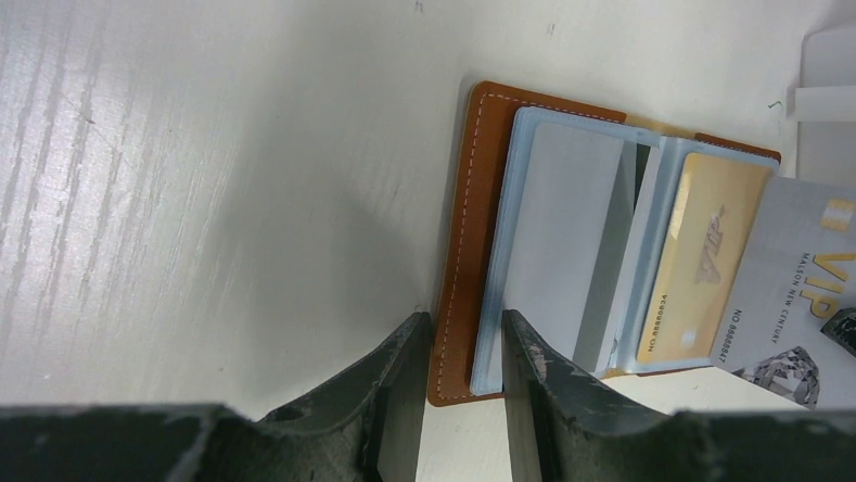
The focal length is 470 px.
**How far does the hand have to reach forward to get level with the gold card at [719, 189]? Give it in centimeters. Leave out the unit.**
5.7

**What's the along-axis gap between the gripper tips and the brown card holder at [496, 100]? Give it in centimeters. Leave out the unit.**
3.9

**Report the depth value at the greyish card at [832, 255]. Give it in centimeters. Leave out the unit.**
17.9

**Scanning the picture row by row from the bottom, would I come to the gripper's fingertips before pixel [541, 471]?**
no

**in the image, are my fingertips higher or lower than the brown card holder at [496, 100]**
lower

